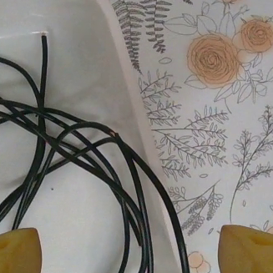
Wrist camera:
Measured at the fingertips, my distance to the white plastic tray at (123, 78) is 9 cm.
